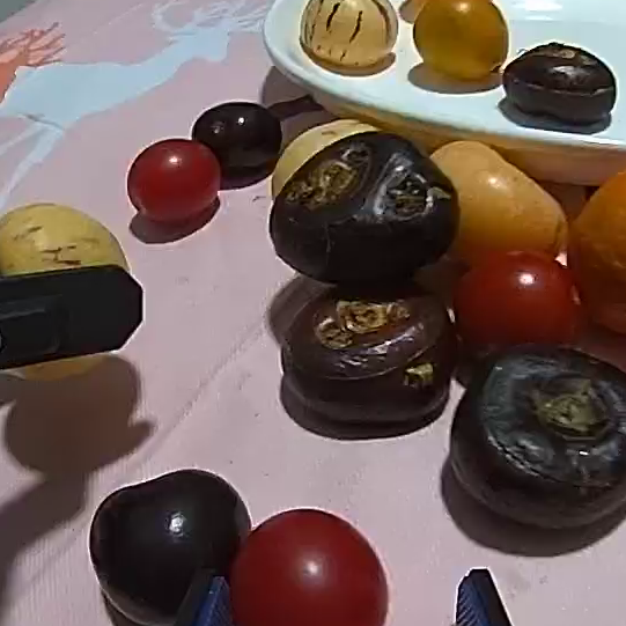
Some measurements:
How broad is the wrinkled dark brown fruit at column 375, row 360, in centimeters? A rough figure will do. 4 cm
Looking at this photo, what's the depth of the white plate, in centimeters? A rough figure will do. 32 cm
